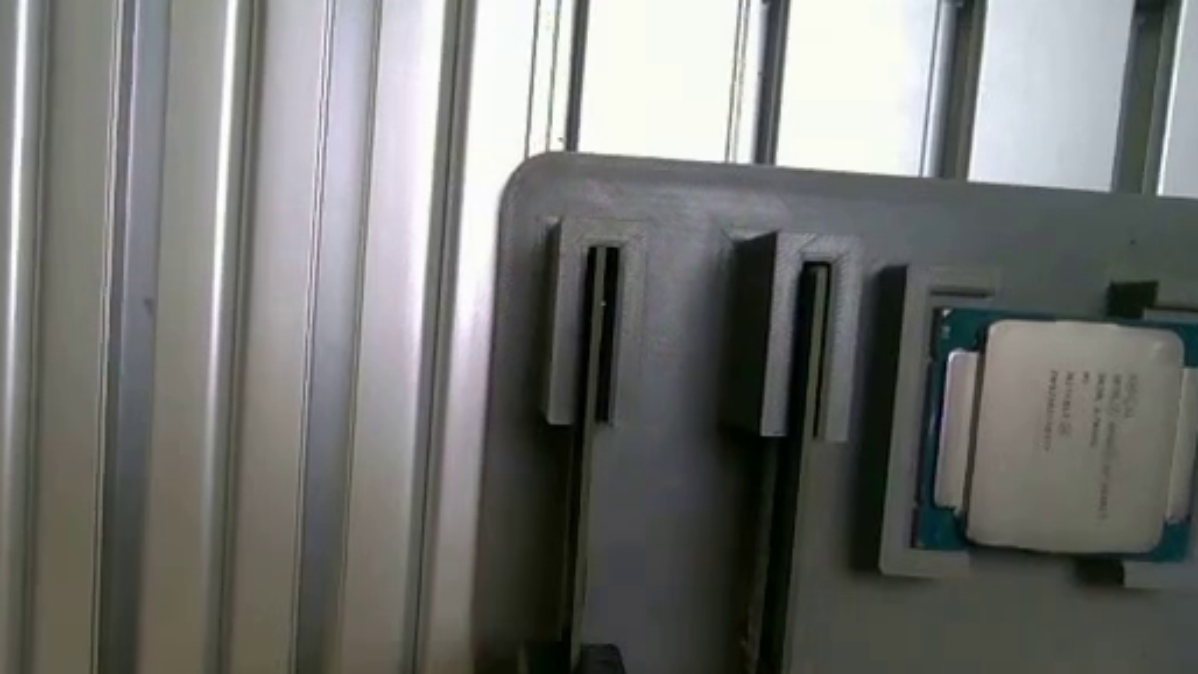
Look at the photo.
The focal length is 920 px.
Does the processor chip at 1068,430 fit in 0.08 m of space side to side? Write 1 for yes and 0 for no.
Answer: 1
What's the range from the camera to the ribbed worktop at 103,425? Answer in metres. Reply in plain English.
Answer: It's 0.180 m away.
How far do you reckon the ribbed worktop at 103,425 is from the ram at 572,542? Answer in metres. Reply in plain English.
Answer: roughly 0.094 m
